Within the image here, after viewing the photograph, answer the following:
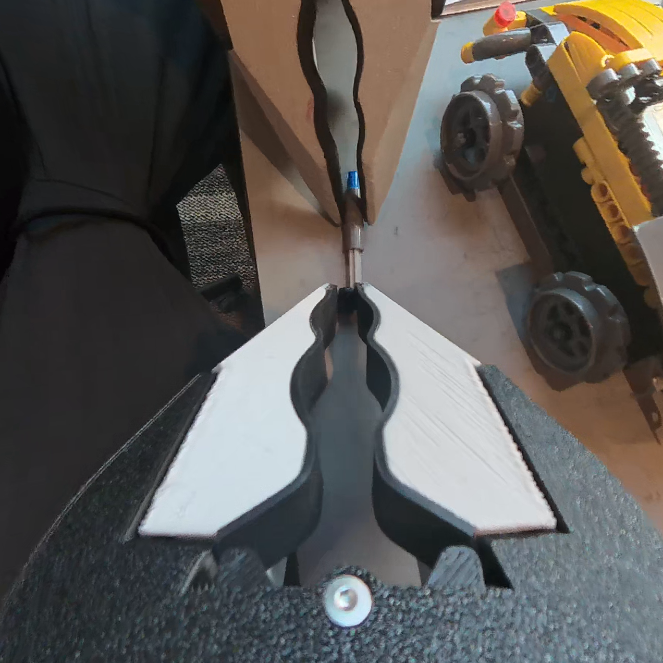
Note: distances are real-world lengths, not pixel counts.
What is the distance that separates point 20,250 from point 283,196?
171mm

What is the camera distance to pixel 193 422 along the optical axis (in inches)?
3.28

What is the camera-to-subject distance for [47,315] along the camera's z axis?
235 millimetres

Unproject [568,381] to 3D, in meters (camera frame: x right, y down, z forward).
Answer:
(0.094, 0.020, 0.161)

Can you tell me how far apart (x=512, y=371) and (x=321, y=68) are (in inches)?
5.89

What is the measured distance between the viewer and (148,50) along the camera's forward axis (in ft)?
1.001

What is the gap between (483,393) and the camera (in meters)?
0.088

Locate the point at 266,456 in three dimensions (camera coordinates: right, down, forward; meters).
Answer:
(-0.011, 0.022, 0.076)

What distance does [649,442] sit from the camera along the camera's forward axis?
0.160 meters

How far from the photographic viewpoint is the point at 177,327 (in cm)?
26.1

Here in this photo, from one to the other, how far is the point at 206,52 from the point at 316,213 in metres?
0.254

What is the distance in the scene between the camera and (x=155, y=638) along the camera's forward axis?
49 millimetres

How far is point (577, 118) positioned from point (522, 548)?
0.473 ft

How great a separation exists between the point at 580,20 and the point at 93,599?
0.219 m

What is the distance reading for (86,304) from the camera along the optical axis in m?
0.244

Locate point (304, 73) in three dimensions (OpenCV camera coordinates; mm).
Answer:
(-8, -78, 128)

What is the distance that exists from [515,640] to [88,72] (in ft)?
1.192

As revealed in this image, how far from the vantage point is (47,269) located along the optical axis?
0.797 ft
